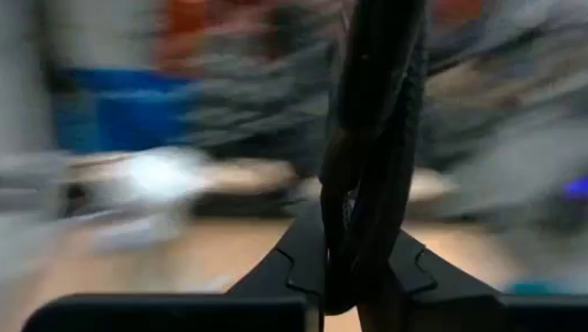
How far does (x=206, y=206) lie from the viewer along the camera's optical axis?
666 millimetres

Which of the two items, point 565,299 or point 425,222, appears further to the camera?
point 425,222

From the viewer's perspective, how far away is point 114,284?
473 millimetres

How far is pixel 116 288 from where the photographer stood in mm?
466

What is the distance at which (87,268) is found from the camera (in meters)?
0.482

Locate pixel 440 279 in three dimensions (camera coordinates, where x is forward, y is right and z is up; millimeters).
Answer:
(62, 25, -19)

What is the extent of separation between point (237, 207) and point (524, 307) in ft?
2.166

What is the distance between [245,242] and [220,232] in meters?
0.046

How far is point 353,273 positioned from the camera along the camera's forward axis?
0.074 metres

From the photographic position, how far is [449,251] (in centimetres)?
76.4

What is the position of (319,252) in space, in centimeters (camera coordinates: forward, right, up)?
(7.3, 0.5, -1.7)

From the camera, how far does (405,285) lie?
0.200 feet

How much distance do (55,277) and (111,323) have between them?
0.516 metres

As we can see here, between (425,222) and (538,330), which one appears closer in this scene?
(538,330)

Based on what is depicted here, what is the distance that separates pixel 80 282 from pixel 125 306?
0.508 meters

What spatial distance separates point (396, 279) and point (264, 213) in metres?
0.642

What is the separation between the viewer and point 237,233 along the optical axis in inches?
24.99

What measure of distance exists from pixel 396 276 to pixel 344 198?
0.058ft

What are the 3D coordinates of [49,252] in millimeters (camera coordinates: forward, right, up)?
(486, -318, -112)

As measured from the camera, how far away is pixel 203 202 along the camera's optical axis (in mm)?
666
